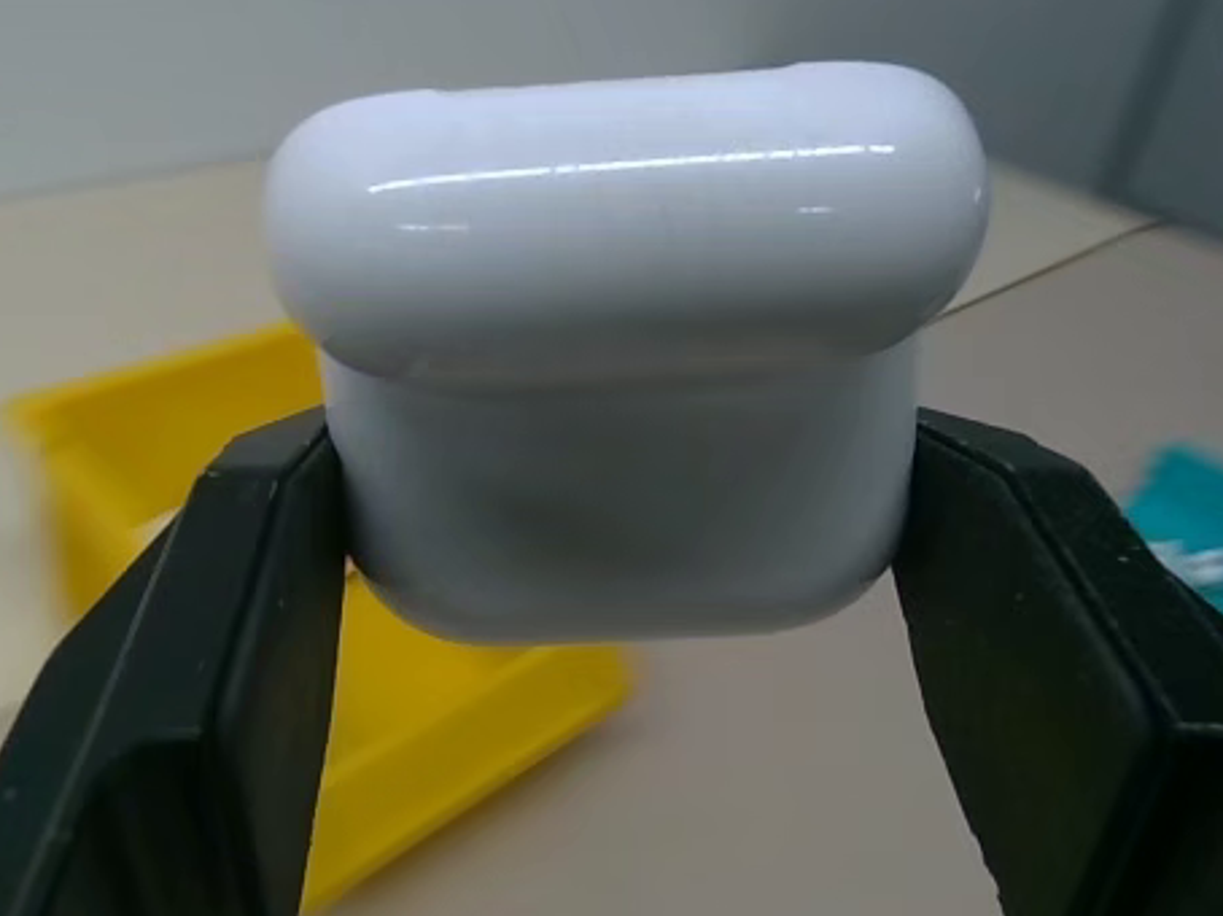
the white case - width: 4.4 centimeters
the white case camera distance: 7.4 centimeters
